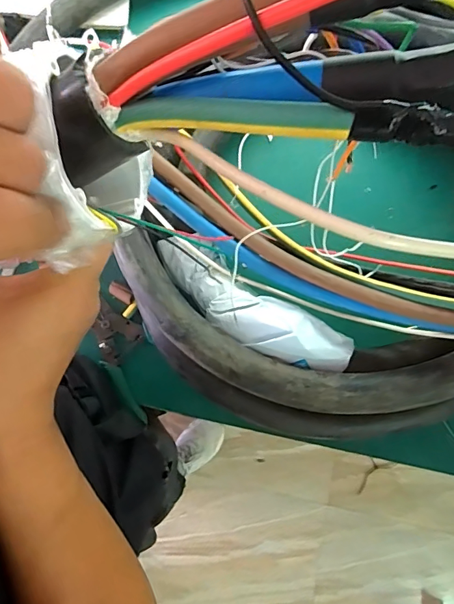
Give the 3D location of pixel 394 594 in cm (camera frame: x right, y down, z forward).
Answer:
(47.6, 83.2, 124.0)

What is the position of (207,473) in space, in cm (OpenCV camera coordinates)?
(-5.9, 51.2, 130.4)

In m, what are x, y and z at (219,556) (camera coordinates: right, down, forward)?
(-0.022, 0.737, 1.263)

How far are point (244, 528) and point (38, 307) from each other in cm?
127.5

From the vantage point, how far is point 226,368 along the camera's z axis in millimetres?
421

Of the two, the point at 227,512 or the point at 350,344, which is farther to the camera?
the point at 227,512

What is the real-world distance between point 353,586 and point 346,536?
128mm

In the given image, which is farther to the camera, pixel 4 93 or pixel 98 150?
pixel 98 150

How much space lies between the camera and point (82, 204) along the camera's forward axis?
0.570 ft

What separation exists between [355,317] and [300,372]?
90mm

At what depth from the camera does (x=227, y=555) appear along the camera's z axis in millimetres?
1264

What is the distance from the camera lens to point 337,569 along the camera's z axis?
4.113ft

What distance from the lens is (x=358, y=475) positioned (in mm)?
1282

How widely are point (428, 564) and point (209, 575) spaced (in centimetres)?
63.2

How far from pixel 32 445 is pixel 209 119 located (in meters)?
0.176

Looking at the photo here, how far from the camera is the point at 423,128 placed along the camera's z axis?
0.118 meters

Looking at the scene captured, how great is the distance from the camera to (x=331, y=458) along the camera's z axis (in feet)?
4.199

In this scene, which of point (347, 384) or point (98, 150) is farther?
point (347, 384)

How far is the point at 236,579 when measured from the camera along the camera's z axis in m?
1.253

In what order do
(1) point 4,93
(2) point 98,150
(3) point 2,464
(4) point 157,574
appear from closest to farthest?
(1) point 4,93 < (2) point 98,150 < (3) point 2,464 < (4) point 157,574

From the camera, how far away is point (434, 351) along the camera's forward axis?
446 mm

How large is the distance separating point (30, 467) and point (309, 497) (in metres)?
1.217

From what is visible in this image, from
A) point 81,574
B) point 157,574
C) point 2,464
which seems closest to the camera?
point 2,464
